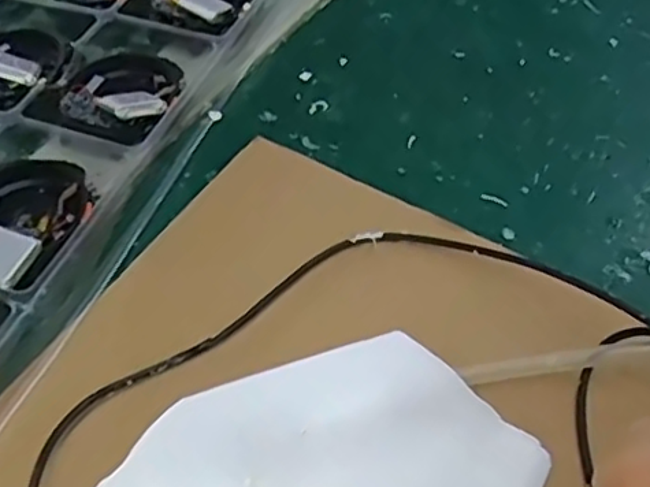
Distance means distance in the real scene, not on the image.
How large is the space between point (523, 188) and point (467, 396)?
104 mm

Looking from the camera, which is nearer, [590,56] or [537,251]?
[537,251]

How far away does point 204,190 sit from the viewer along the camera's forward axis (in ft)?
1.030

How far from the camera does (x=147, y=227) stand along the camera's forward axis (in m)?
0.302

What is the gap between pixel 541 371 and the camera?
247 mm

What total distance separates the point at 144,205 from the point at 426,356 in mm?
131

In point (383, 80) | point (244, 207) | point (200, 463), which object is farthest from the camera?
point (383, 80)

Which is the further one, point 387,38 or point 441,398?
point 387,38

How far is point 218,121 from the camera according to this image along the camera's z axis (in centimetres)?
33.6

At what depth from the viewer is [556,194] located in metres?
0.307

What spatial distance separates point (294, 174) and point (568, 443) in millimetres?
148

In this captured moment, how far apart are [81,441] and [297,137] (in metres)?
0.152

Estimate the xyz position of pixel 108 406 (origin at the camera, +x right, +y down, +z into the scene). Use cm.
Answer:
(-6.8, 5.2, 24.9)

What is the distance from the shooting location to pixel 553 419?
0.814ft

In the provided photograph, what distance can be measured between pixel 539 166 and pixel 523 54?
7.1 centimetres

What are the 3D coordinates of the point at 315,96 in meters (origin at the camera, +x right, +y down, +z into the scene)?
(-0.004, -0.066, 0.345)

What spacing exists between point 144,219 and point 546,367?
161 mm

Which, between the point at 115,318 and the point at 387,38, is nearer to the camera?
the point at 115,318

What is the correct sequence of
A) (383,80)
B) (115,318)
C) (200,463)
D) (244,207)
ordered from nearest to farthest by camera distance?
(200,463) → (115,318) → (244,207) → (383,80)

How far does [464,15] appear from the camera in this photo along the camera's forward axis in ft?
1.233

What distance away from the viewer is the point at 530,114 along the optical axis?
33.6cm

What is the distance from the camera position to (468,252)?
27.9 centimetres

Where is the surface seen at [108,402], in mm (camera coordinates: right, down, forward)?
(-69, 51, 250)
